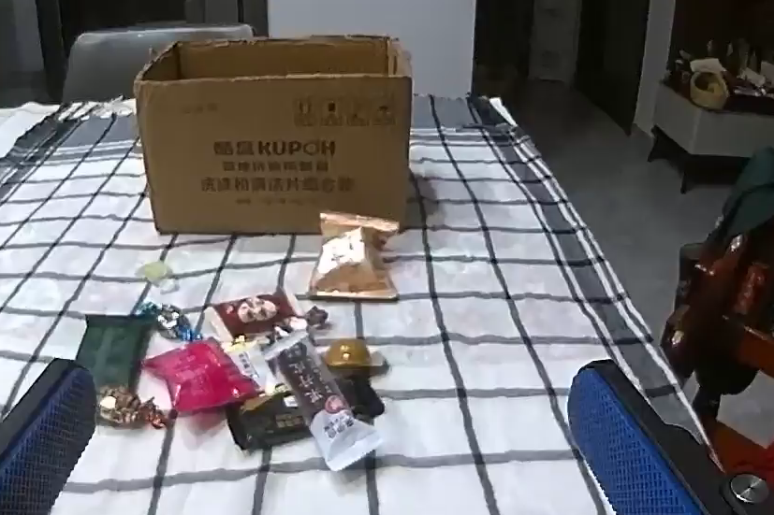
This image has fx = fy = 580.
**Question:** Determine whether the cardboard box located at (x=259, y=135) is narrower than 0.1 meters. Reply YES or NO.
**Answer:** NO

**Question:** Which has the larger distance to the camera, the dark green packet located at (x=114, y=342) or the cardboard box located at (x=259, y=135)?
**Answer:** the cardboard box

**Question:** dist the cardboard box located at (x=259, y=135) to the dark green packet located at (x=114, y=342)? Round it.
**Answer:** approximately 0.20 meters

